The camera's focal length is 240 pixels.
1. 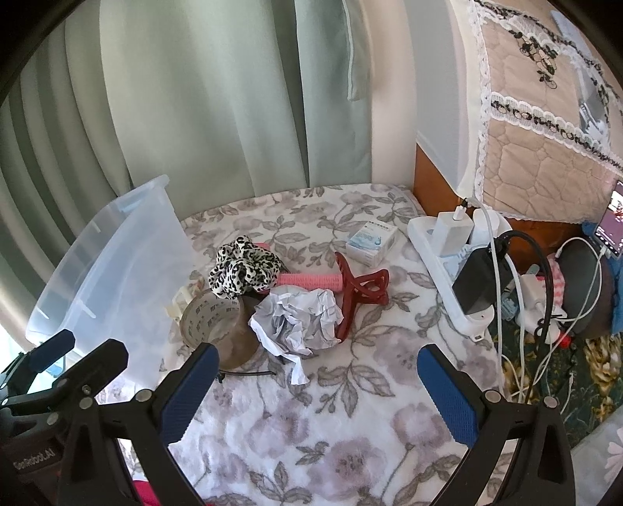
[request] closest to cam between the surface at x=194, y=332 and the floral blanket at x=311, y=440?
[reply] The floral blanket at x=311, y=440.
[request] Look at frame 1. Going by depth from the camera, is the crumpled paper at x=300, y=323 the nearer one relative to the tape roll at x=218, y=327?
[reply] Yes.
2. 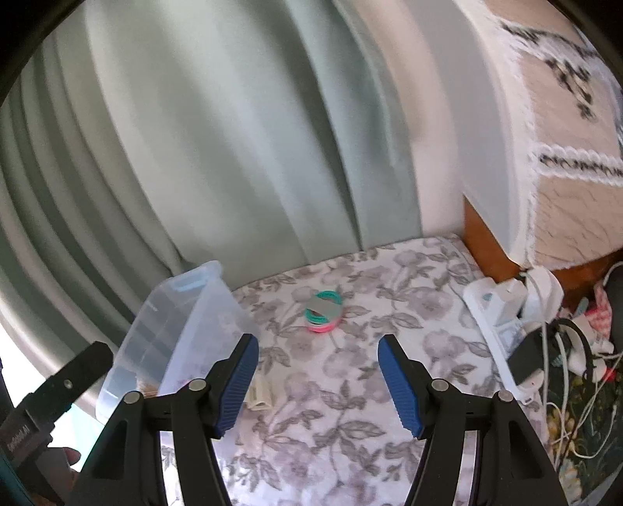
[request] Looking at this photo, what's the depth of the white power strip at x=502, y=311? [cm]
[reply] 21.6 centimetres.
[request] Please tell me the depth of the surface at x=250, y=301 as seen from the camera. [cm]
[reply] 52.2 centimetres.
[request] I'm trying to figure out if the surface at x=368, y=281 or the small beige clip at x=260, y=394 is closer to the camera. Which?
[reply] The small beige clip at x=260, y=394.
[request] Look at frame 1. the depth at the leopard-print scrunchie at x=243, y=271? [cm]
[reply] 23.5 centimetres.
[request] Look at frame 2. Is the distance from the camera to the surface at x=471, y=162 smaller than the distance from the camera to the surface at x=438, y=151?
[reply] Yes.
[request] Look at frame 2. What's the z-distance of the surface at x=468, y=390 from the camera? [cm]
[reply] 22.1 centimetres.
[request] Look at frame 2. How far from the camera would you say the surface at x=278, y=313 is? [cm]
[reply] 45.6 centimetres.
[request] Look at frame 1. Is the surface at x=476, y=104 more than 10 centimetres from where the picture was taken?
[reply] Yes.
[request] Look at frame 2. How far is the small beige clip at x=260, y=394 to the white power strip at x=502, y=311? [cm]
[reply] 33.9 centimetres.
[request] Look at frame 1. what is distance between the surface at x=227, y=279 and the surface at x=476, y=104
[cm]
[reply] 34.1 centimetres.
